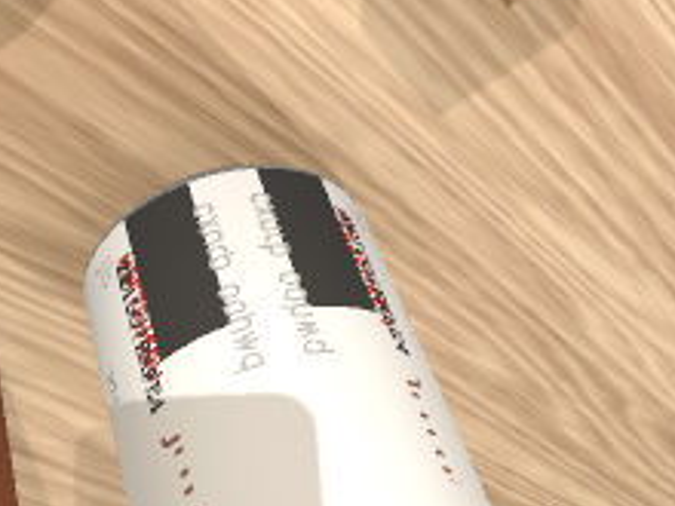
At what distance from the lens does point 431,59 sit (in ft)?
0.673

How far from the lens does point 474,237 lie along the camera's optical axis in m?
0.247

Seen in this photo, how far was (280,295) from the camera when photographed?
18.7 cm

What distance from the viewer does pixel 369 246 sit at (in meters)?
0.209

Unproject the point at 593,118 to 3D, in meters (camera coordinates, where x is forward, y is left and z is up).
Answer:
(0.230, -0.046, 0.025)

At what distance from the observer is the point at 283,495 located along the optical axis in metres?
0.167

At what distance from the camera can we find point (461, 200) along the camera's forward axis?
0.237m

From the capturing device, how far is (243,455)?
17.2 cm

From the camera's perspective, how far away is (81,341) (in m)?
0.234
